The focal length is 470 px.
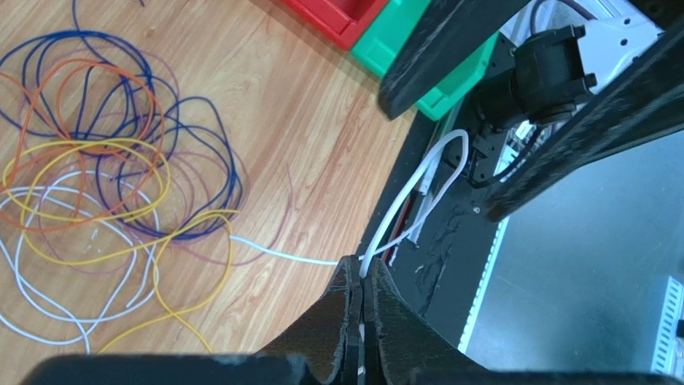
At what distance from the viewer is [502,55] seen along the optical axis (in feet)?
1.980

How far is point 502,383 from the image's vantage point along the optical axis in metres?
0.031

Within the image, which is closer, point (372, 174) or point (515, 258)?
point (372, 174)

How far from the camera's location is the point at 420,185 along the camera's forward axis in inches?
20.52

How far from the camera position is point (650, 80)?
8.7 cm

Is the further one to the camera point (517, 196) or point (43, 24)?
point (43, 24)

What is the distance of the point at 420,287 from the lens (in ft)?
1.638

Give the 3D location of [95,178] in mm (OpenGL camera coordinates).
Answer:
(-195, 11, -384)

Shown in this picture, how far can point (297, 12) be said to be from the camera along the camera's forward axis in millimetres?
462

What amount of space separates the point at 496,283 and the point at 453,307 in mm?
70

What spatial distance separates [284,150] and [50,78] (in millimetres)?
195

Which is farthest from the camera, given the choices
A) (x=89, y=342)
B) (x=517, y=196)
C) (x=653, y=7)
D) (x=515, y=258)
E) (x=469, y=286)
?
(x=515, y=258)

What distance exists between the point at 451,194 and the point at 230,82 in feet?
0.874

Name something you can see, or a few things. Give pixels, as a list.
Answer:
- white cable [276,255]

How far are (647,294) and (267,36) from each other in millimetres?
630

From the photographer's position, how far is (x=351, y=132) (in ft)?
1.623

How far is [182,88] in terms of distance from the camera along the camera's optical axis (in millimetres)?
426

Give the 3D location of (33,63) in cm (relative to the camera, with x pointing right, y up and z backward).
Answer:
(-23.7, 9.9, -37.8)
